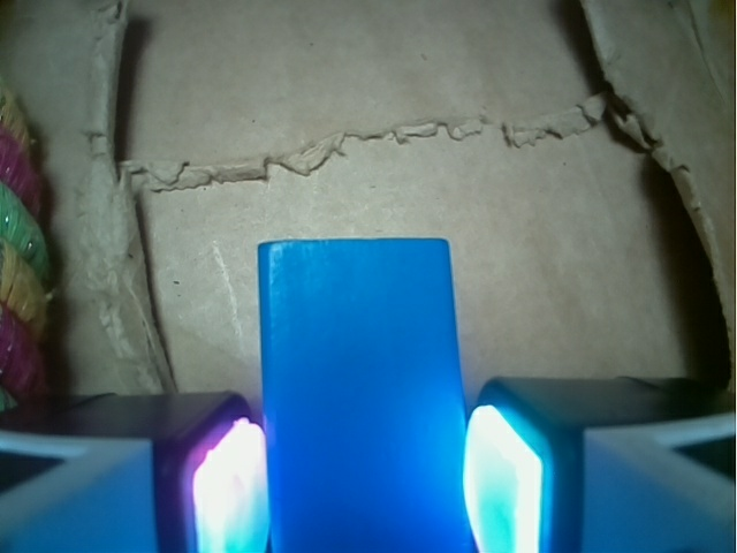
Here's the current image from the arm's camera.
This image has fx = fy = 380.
depth of the spot at 106,116
Answer in centimeters. Roughly is fine.
Answer: 7cm
depth of the spot at 221,166
Answer in centimeters. Roughly is fine.
Answer: 7cm
depth of the spot at 484,228
Answer in centimeters. Roughly is fine.
Answer: 7cm
depth of the spot at 290,68
Answer in centimeters. Roughly is fine.
Answer: 8cm
depth of the spot at 423,67
Answer in centimeters. Roughly is fine.
Answer: 8cm
depth of the spot at 600,219
Answer in centimeters. Roughly is fine.
Answer: 8cm
Please tell me the depth of the spot at 457,30 as seen from the camera. Answer in centimeters. Roughly is fine.
Answer: 8cm
